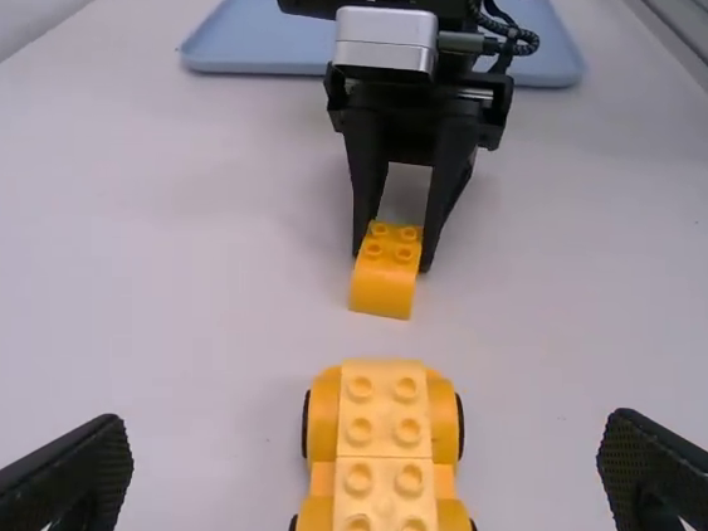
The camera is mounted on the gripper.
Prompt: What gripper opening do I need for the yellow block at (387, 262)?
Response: 1.2 in.

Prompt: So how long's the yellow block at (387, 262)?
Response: 2.0 in.

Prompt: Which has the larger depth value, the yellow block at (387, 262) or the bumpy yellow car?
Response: The yellow block.

